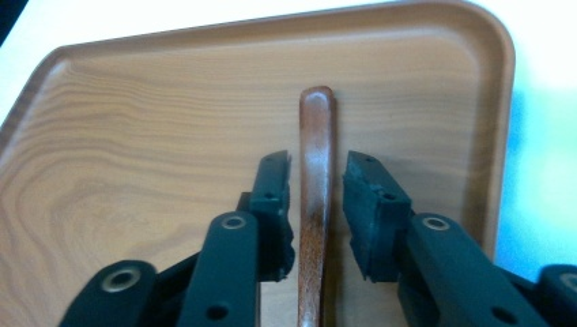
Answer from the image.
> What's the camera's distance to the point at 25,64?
The point at 25,64 has a depth from the camera of 34.7 cm.
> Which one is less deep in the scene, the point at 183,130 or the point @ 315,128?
For the point at 183,130 versus the point @ 315,128, closer to the camera is the point @ 315,128.
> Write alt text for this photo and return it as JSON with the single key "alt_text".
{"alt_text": "Two black gripper fingers on either side of a glossy brown wooden stick lying on a wood-grain tray with rounded corners."}
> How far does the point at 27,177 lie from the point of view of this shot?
The point at 27,177 appears at a camera distance of 23.8 cm.
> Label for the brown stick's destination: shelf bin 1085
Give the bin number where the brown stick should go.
Bin 1085
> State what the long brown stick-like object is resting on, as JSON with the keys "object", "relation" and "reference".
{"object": "long brown stick-like object", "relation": "on", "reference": "wood-grain tray"}
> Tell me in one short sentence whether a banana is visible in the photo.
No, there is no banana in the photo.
